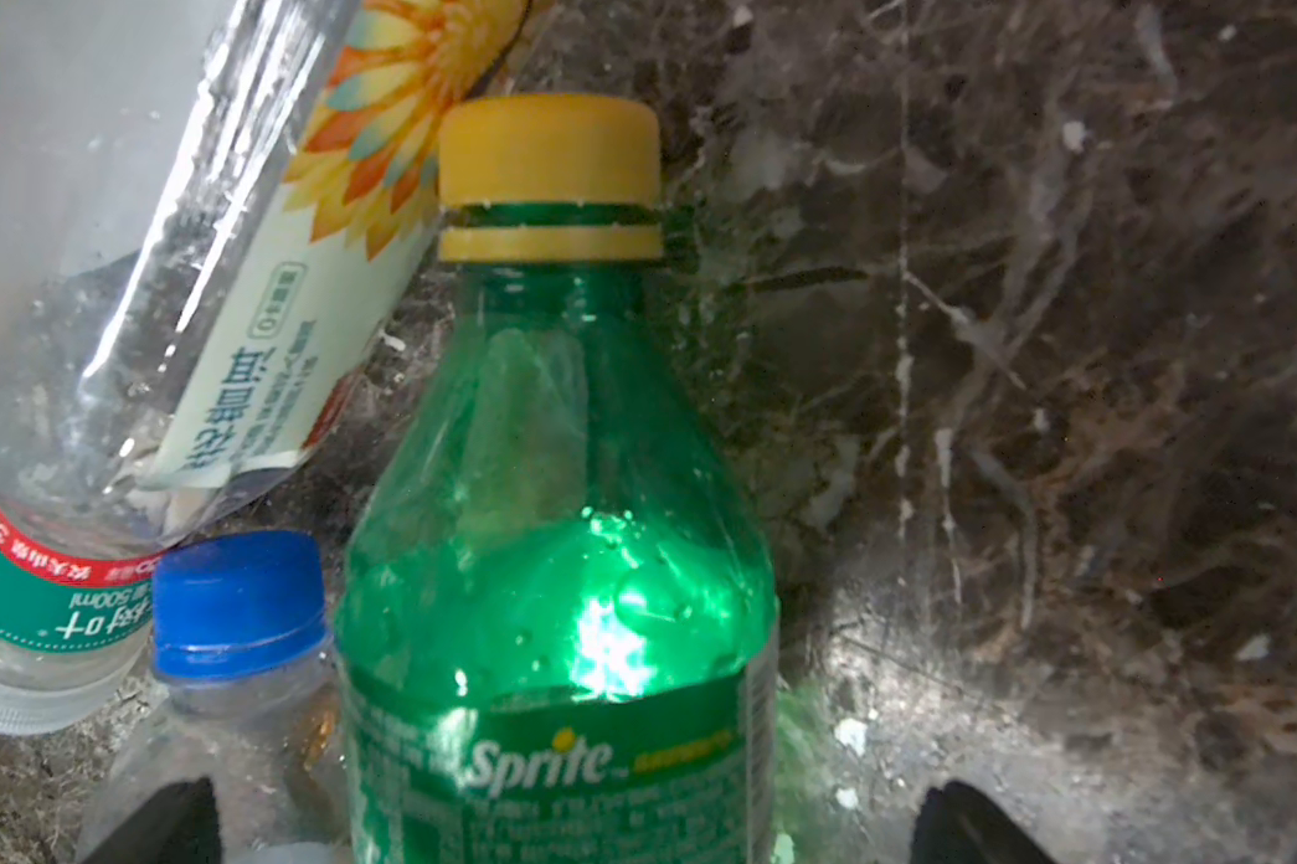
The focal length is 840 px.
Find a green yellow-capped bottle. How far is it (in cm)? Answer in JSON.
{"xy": [557, 615], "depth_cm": 9.8}
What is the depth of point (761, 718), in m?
0.11
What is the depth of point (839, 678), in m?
0.14
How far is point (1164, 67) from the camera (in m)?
0.11
